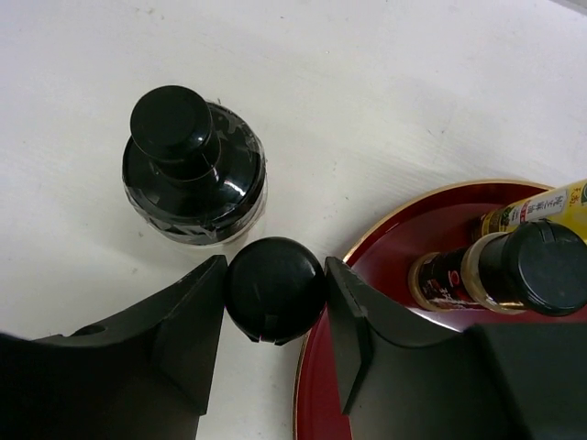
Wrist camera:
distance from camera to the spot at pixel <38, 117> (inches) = 9.9
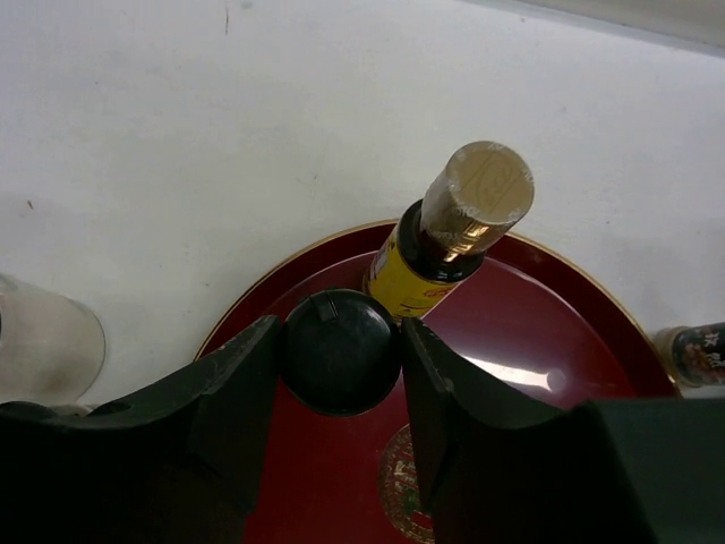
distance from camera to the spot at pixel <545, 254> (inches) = 10.7
